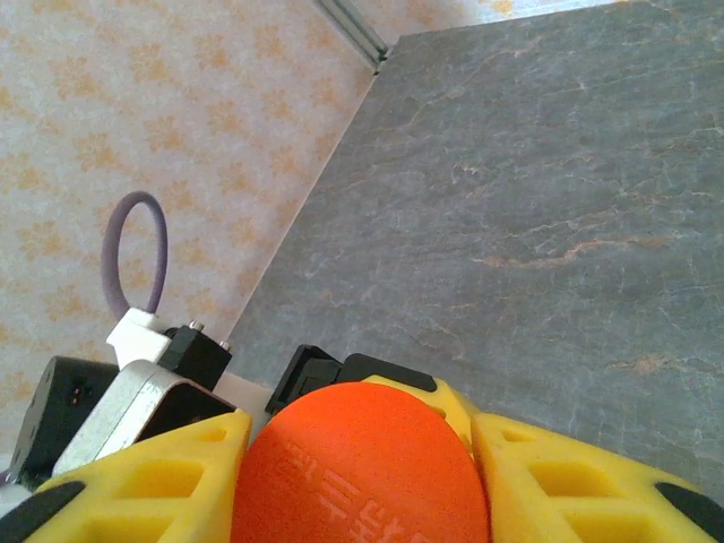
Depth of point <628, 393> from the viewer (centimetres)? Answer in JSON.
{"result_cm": 32.2}
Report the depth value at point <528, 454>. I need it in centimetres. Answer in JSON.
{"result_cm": 7.2}
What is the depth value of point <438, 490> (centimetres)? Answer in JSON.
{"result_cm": 8.0}
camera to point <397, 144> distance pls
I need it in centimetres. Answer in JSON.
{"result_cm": 62.7}
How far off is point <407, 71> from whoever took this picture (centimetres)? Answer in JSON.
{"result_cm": 68.2}
